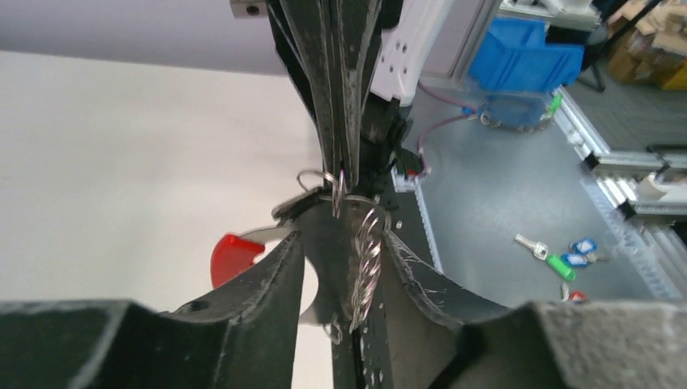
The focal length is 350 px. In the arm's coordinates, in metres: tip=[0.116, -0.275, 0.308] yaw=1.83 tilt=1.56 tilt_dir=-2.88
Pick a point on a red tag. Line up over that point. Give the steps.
Red tag: at (235, 253)
Spot straight below the gripper: (341, 237)
Error right in the picture: about -0.045 m
Error up in the picture: about -0.003 m
Picture right, in the arm's axes = (cos(yaw), sin(yaw)) = (cos(1.83), sin(1.83)) = (-0.256, 0.967)
Picture up, in the arm's axes = (-sin(yaw), cos(yaw)) = (-0.967, -0.256)
Move = error right * picture right + error up * picture up = -0.045 * (-0.256, 0.967) + (-0.003) * (-0.967, -0.256) = (0.014, -0.043) m
Target = tip + move = (0.116, -0.275) + (0.014, -0.043) = (0.130, -0.318) m
Distance to move = sqrt(0.014^2 + (-0.043)^2) = 0.045 m
Lined up to begin with (within 0.02 m)? 0.045 >= 0.02, so no
